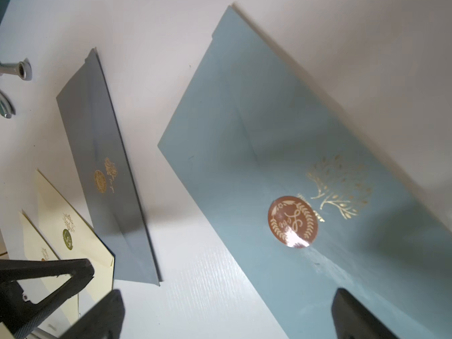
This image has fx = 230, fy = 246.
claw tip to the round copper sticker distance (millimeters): 63
